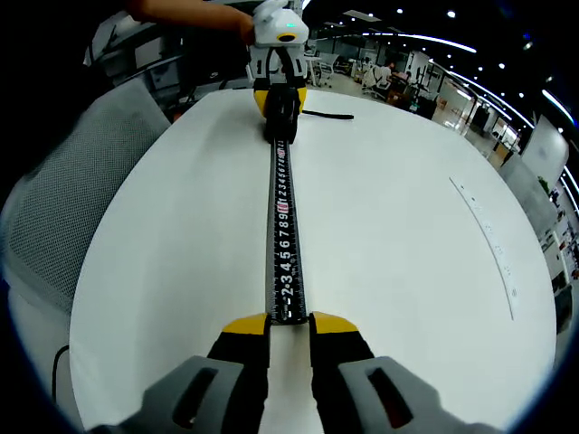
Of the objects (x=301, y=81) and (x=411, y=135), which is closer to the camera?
(x=301, y=81)

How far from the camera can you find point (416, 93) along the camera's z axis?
10.167 feet

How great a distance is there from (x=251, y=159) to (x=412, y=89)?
16.824 feet

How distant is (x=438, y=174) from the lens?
278mm

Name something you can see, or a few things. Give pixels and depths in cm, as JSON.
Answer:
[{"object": "blade", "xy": [284, 237], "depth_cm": 15.4}, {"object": "case", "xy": [280, 108], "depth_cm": 22.3}]

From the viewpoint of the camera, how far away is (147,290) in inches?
4.82

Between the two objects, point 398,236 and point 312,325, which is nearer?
point 312,325

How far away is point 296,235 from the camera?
15.8cm

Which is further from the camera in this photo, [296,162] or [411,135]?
[411,135]

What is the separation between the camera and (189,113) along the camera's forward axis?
1.161ft

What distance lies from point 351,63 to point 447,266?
6.334 meters

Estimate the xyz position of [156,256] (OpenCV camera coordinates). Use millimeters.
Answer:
(-127, 30, 143)

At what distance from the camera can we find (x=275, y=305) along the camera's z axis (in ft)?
0.390

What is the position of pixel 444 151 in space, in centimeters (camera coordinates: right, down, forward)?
(40.9, -19.6, 37.0)

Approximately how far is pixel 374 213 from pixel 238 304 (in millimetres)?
163

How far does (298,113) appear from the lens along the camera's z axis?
0.789ft

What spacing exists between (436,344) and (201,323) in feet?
0.661

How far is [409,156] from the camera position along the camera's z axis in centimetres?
29.7
